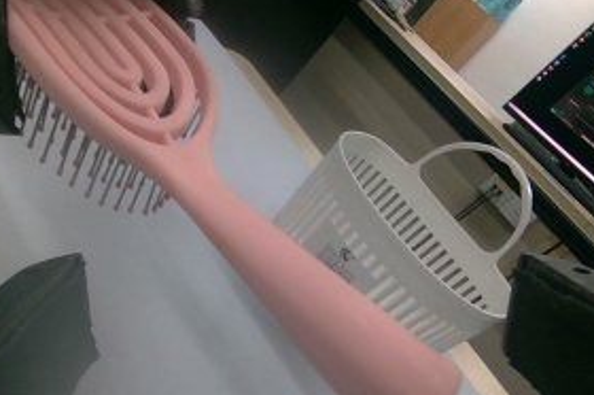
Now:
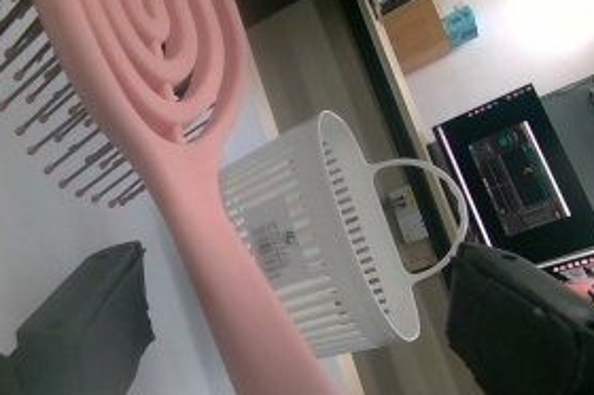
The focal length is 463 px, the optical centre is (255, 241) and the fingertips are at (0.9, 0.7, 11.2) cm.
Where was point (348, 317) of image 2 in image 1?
[426, 309]
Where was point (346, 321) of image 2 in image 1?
[426, 314]
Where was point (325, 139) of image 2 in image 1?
[353, 156]
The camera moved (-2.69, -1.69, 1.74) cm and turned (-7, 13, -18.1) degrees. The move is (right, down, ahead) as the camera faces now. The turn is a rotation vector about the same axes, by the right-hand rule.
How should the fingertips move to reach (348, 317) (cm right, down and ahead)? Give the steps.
In image 1: (426, 309)
Lens distortion: small
Without the rotation = (426, 309) rotated by (7, -13, 18.1) degrees = (295, 281)
Parallax in x = 295 - 348 = -53 px
Pixels from centre = 295 - 255 = 40 px
Depth = (focal length * move right - pixels from centre * move ahead) / parallax = (463 * (-2.69) - 40 * 1.74) / (-53) = (-1245.47 - 69.6) / (-53) = -1315.07 / (-53) = 24.8 cm
Right of the camera = (x - centre x) * depth / focal length = (348 - 255) * 24.8 / 463 = 5.0 cm
Down from the camera = (y - centre y) * depth / focal length = (317 - 241) * 24.8 / 463 = 4.1 cm
From the fingertips = (right, down, depth) - fingertips = (5.0, 4.1, 24.8) - (0.9, 0.7, 11.2) = (4.1, 3.4, 13.6) cm
If I closed now, would that point be between the fingertips? no
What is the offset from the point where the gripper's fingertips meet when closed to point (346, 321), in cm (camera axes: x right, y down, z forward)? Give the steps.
In image 1: (426, 314)
Lens distortion: small
Without the rotation = (426, 314) rotated by (7, -13, 18.1) degrees = (294, 286)
Parallax in x = 294 - 346 = -52 px
Pixels from centre = 294 - 255 = 39 px
Depth = (focal length * move right - pixels from centre * move ahead) / parallax = (463 * (-2.69) - 39 * 1.74) / (-52) = (-1245.47 - 67.86) / (-52) = -1313.33 / (-52) = 25.3 cm
Right of the camera = (x - centre x) * depth / focal length = (346 - 255) * 25.3 / 463 = 5.0 cm
Down from the camera = (y - centre y) * depth / focal length = (321 - 241) * 25.3 / 463 = 4.4 cm
From the fingertips = (right, down, depth) - fingertips = (5.0, 4.4, 25.3) - (0.9, 0.7, 11.2) = (4.1, 3.7, 14.1) cm
If I closed now, would that point be between the fingertips? no
